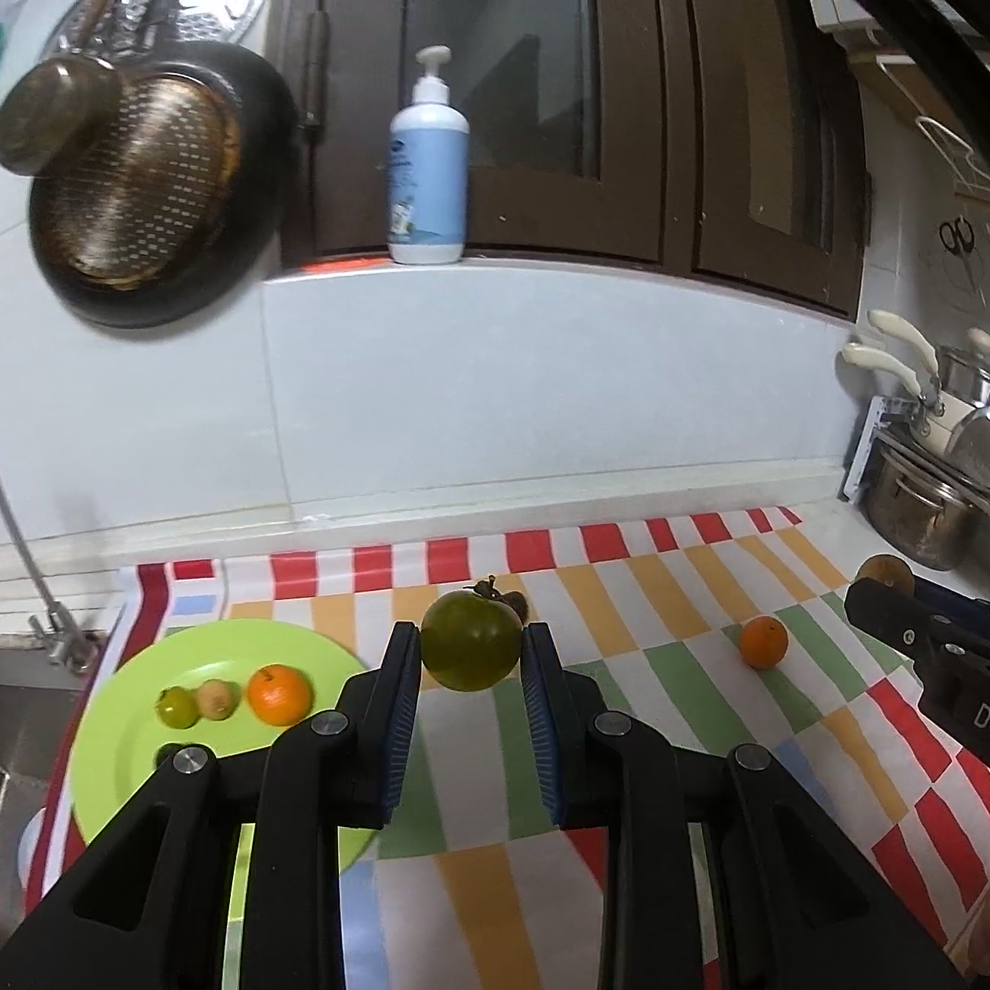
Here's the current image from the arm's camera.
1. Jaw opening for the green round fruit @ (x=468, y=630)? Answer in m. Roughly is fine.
That'd be about 0.03 m.
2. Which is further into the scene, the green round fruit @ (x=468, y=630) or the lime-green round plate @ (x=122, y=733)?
The lime-green round plate is farther.
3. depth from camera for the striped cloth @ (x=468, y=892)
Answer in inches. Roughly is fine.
Roughly 7 in from the viewpoint.
